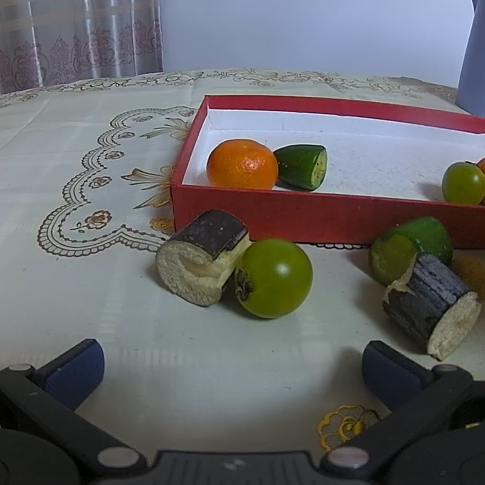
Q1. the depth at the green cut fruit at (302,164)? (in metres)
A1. 0.242 metres

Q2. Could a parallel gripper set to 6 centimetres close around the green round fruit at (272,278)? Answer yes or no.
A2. Yes

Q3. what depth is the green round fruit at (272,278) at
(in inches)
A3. 6.1 inches

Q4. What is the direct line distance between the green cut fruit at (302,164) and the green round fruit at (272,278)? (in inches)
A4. 4.4 inches

